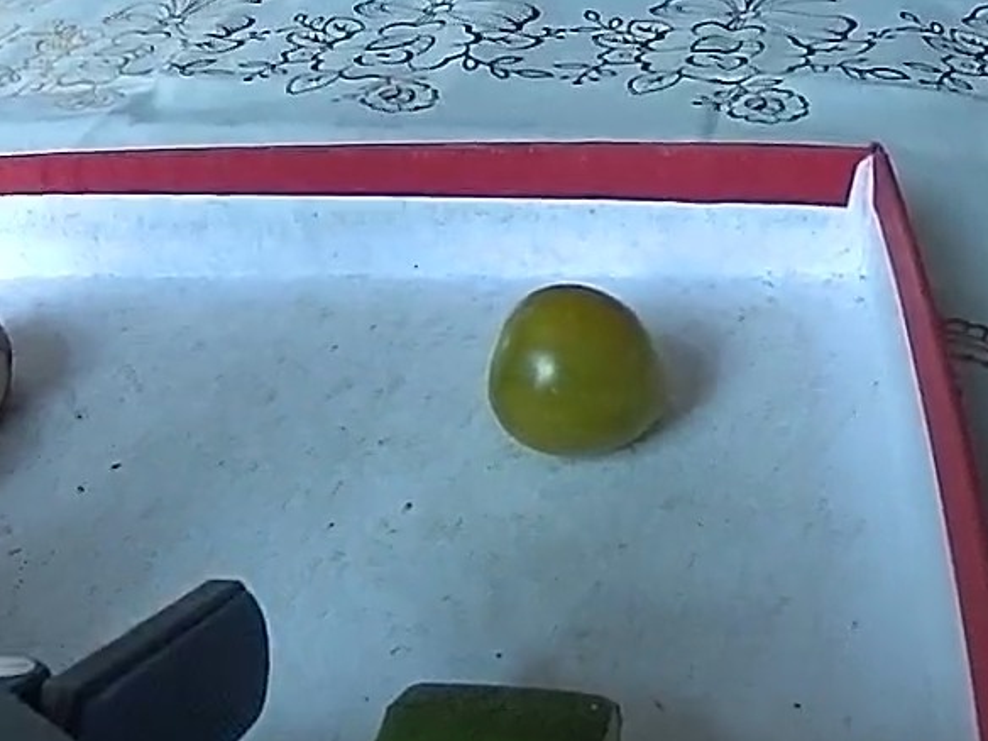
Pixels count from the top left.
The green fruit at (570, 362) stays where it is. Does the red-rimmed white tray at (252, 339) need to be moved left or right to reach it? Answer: right
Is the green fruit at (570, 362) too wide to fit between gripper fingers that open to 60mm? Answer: no
